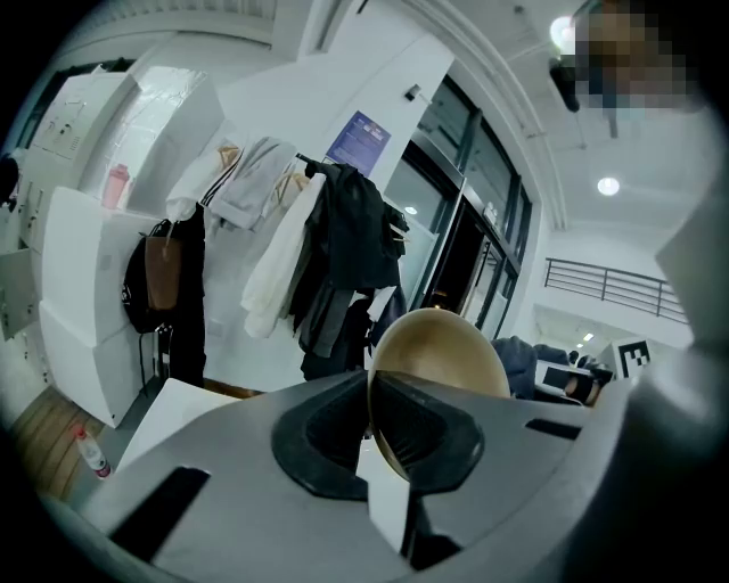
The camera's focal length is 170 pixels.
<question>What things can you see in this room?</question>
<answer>There are clothes on hangers, a backpack, white cabinets, a pink bottle, a plastic bottle on the floor, a wall poster and a round tan item in the gripper.</answer>
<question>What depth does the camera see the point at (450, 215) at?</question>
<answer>1.77 m</answer>
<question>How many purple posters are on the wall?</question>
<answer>Just one</answer>
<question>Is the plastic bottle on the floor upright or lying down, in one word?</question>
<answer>Upright</answer>
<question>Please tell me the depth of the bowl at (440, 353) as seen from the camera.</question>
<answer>0.13 m</answer>
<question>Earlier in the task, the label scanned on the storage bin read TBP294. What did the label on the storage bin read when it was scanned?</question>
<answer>TBP294</answer>
